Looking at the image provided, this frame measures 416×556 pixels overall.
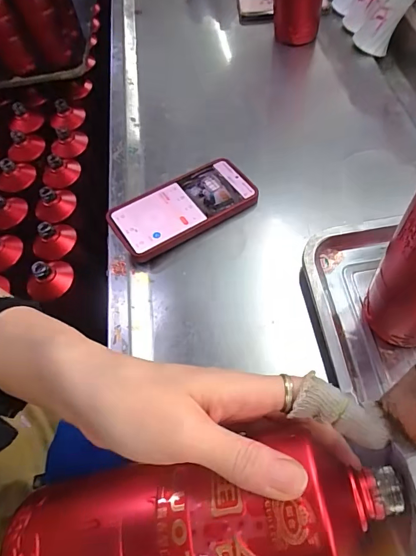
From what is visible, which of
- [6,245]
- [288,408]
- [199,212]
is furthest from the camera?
[6,245]

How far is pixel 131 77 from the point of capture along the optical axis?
2.090 ft

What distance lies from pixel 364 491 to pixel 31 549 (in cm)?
17.9

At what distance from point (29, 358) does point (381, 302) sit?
28.5 cm

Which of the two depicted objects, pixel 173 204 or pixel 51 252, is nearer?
pixel 173 204

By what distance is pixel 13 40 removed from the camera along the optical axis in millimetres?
873

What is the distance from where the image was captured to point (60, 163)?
0.798 meters

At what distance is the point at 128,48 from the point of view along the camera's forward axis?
707 mm

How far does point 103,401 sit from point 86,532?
8.4 cm

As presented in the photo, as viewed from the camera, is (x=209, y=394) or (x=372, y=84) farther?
(x=372, y=84)

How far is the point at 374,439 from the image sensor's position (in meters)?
0.199

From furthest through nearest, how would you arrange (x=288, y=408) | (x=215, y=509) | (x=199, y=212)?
(x=199, y=212)
(x=288, y=408)
(x=215, y=509)

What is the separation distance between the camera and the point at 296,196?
1116 mm

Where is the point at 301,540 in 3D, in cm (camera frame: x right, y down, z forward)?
(4.3, 11.8, 16.3)

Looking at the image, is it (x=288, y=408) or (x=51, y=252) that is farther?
(x=51, y=252)

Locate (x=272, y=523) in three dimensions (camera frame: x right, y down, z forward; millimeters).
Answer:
(30, 114, 169)

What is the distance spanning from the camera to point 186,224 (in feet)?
1.447

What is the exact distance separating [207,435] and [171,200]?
13.23 inches

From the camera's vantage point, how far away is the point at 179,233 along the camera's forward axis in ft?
1.434

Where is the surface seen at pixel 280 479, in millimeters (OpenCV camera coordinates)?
(34, 94, 170)

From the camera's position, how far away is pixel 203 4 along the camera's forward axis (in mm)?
843

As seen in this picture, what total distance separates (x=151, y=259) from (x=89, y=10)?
0.990 m

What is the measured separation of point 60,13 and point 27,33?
0.266 feet
